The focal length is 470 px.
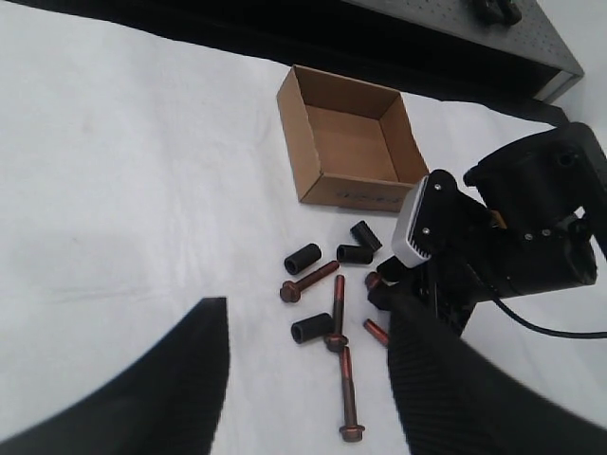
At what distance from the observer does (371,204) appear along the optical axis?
1.649ft

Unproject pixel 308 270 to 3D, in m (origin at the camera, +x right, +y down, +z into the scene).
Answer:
(0.004, 0.059, 0.438)

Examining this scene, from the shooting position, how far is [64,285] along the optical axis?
0.337 metres

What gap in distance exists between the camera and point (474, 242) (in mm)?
356

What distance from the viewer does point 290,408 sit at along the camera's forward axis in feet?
1.190

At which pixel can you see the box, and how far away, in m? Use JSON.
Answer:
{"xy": [351, 192], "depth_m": 0.470}

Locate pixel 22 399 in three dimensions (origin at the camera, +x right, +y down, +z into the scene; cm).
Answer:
(-17.3, 11.8, 29.0)

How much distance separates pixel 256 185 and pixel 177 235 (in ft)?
0.330

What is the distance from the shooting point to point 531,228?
1.062 ft

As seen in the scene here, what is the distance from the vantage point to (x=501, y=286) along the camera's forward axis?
0.351m

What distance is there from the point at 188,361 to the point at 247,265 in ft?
1.080

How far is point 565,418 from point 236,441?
0.309 m

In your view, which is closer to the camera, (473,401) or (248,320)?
(473,401)

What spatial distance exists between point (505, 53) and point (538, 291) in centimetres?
53.7

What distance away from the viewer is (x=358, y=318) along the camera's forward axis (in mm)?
435

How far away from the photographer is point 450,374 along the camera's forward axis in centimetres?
8.0

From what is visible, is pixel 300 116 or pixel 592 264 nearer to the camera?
pixel 592 264

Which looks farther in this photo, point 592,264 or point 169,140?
point 169,140
